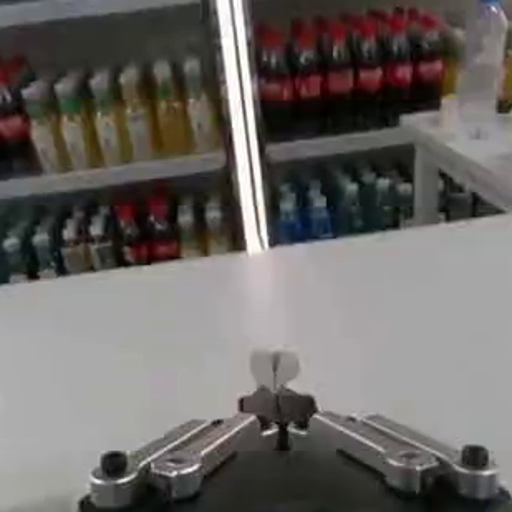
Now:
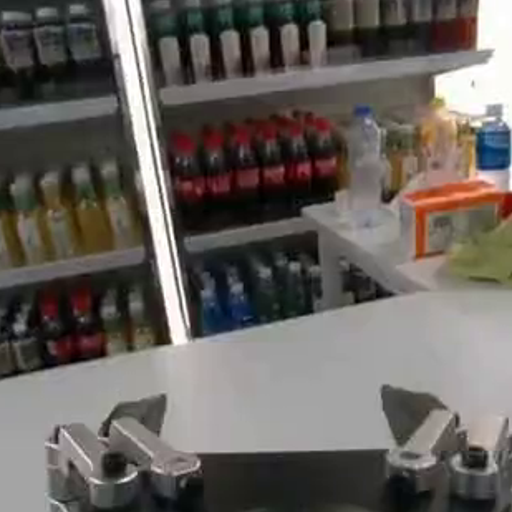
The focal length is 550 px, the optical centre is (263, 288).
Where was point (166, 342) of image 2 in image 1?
[241, 250]
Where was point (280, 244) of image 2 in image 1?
[368, 159]
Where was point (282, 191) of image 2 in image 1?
[377, 97]
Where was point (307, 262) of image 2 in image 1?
[397, 179]
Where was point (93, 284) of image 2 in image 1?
[170, 190]
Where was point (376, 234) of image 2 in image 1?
[491, 145]
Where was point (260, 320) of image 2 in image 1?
[342, 235]
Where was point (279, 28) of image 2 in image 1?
out of view
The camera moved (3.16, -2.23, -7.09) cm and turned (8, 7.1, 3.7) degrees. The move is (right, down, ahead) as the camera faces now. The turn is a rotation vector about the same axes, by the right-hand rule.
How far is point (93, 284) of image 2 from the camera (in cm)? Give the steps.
Same point in image 1: (170, 190)
Lens distortion: small
With the camera's turn undone = (170, 190) rotated by (-8, -7.1, -3.7) degrees = (96, 275)
Shift in y = 275 - 284 = -9 px, too small to triangulate
Depth by eye: about 149.9 cm
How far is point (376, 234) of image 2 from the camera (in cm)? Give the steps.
Same point in image 1: (491, 145)
Lens distortion: small
With the camera's turn undone = (491, 145) rotated by (-8, -7.1, -3.7) degrees = (403, 217)
Shift in x = 403 - 376 = 27 px
Pixels from centre = 403 - 263 = 140 px
Depth = (focal length * move right - pixels from centre * move ahead) / shift = (550 * 3.16 - 140 * (-7.09)) / 27 = (1738 - (-992.6)) / 27 = 2730.6 / 27 = 101.1 cm
